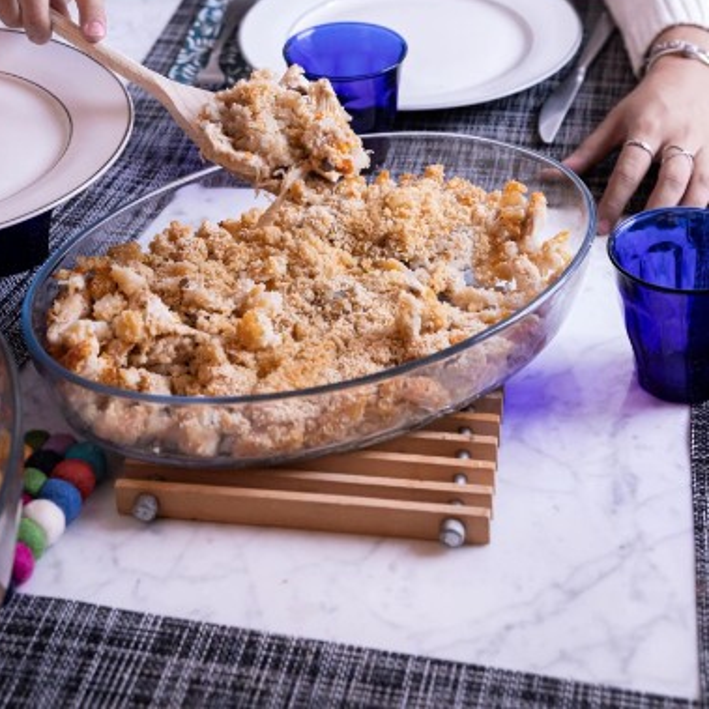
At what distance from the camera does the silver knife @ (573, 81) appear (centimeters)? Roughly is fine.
145 cm

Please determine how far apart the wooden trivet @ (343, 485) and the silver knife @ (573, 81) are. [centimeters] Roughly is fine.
52 cm

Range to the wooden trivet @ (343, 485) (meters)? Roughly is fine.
1.04 m

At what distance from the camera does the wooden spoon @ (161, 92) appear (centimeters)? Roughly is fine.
123 cm

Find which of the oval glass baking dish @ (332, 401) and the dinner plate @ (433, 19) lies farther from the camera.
the dinner plate

